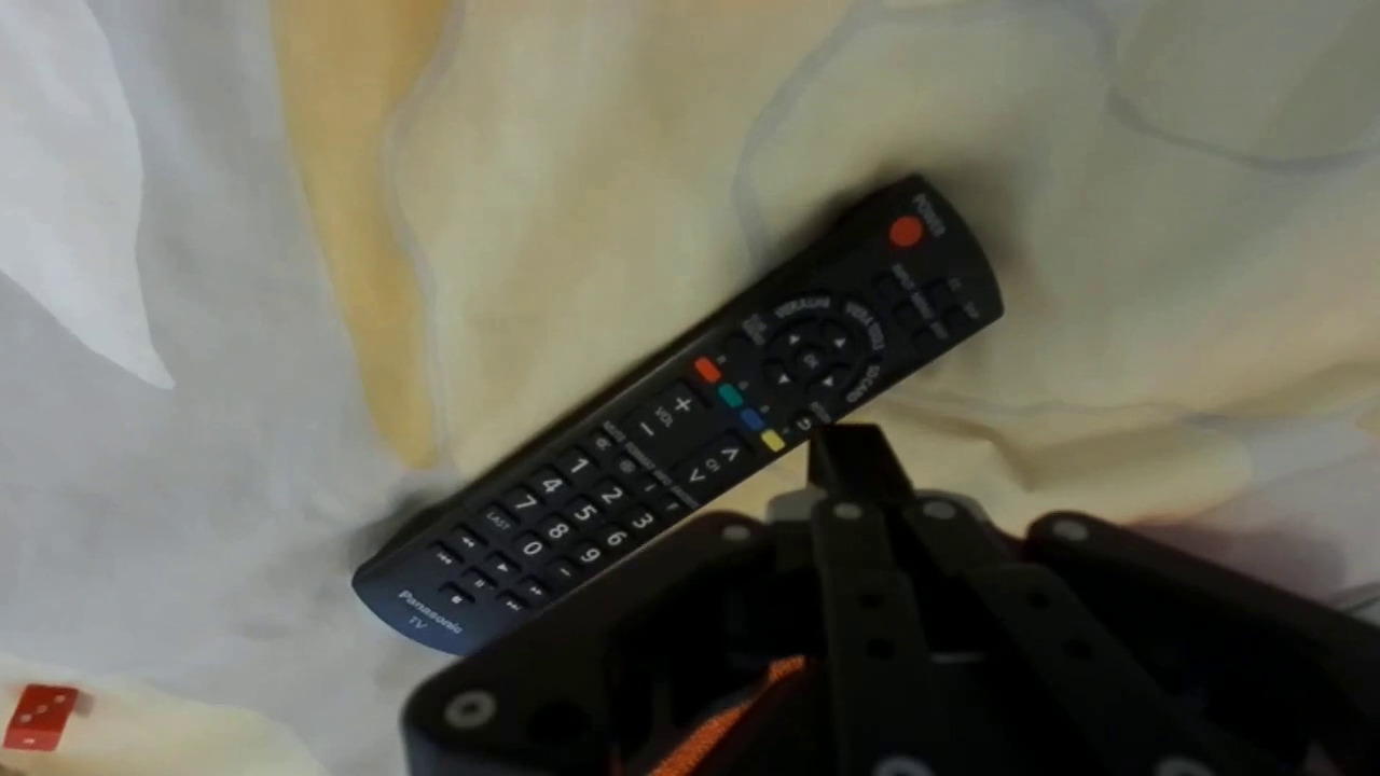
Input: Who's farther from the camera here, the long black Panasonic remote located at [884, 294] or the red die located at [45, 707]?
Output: the red die
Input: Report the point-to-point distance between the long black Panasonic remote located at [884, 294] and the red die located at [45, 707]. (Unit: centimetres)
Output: 30.5cm
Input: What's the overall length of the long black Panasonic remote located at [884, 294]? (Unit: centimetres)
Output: 21.0cm
